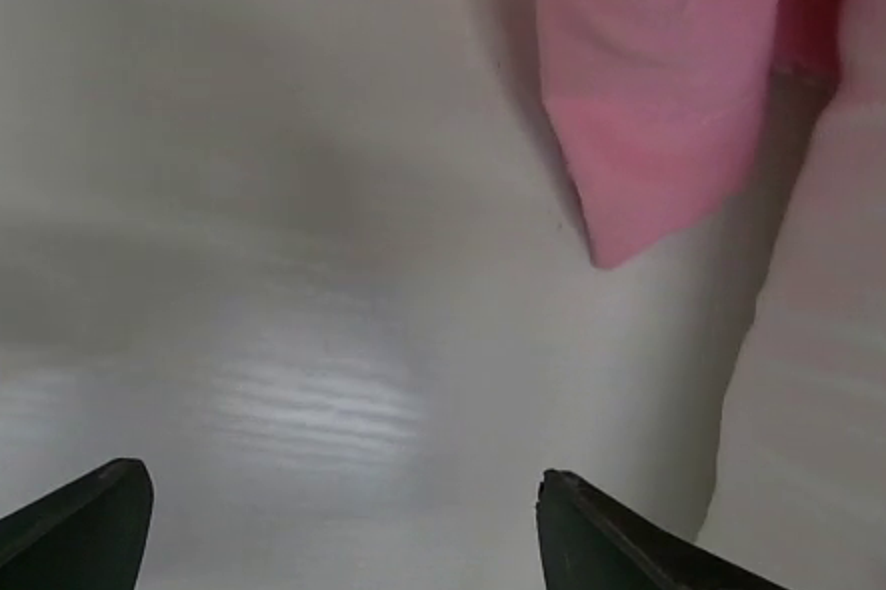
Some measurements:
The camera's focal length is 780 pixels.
If someone looks at this photo as it is, which side, right or left, should they search for the pink pillowcase at pixel 661,7? Answer: right
Would a small move of the gripper to the camera's right take it farther from the pink pillowcase at pixel 661,7? Answer: no
